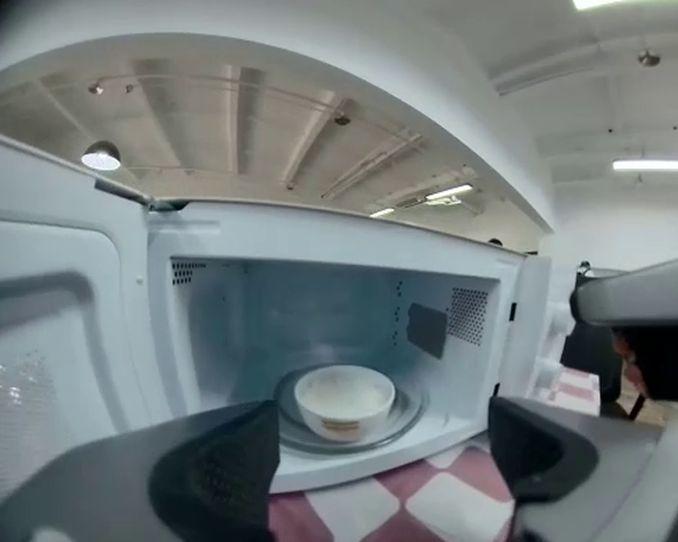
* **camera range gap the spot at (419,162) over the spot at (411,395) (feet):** 12.6
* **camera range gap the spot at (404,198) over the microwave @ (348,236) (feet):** 17.6
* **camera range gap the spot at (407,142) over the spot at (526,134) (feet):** 4.1
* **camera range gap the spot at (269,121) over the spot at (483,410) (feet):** 11.4
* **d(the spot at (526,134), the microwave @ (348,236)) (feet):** 13.2
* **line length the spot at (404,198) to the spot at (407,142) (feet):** 7.2
